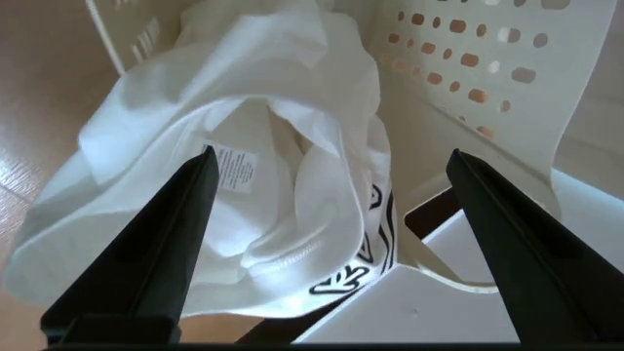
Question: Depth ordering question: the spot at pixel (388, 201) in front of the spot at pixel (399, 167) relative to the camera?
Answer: yes

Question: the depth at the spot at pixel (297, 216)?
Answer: 20.7 centimeters

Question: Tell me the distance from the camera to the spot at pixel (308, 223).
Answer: 20.4 centimeters

